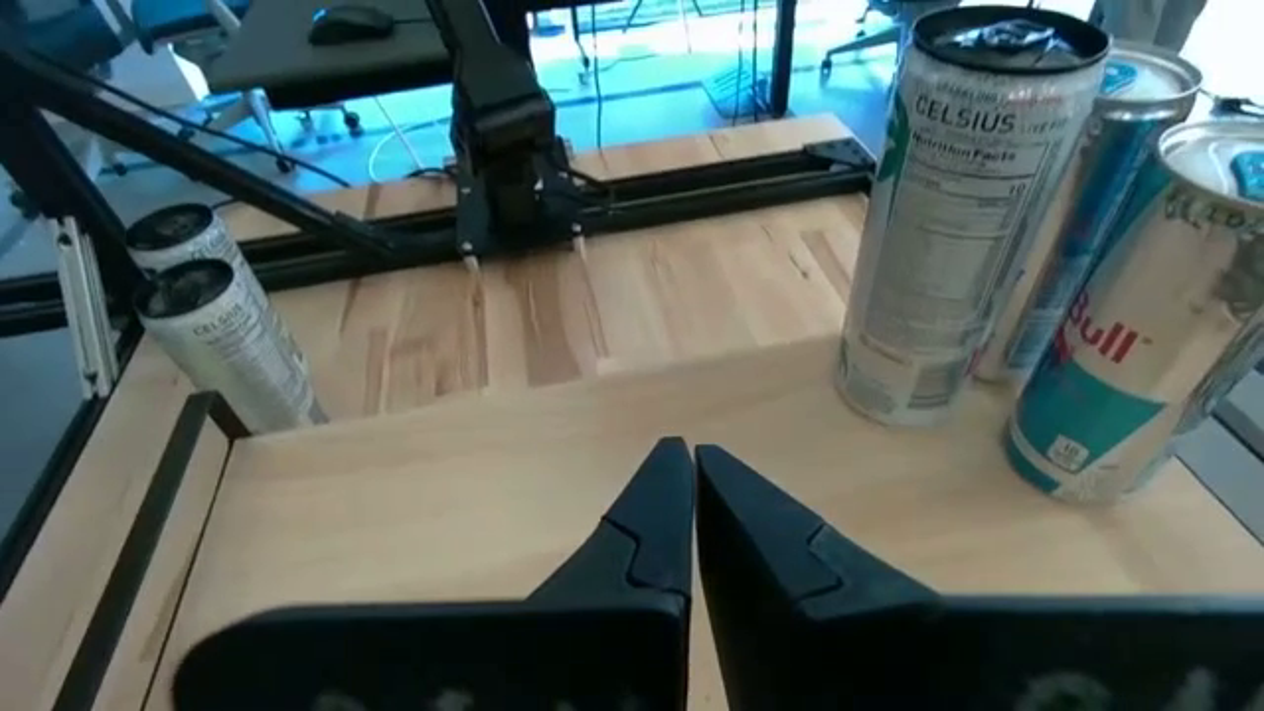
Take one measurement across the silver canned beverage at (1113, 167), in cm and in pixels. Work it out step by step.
True size ≈ 13.3 cm
Endpoints: (1020, 380), (1164, 51)
Apparent size = √((1164 − 1020)² + (380 − 51)²) = 359 px
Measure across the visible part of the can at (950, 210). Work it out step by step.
True size ≈ 5.2 cm
Endpoints: (873, 185), (1029, 237)
Apparent size = √((1029 − 873)² + (237 − 185)²) = 164 px
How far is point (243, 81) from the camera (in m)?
0.856
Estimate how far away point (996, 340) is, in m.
0.274
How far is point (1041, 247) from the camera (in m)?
0.238
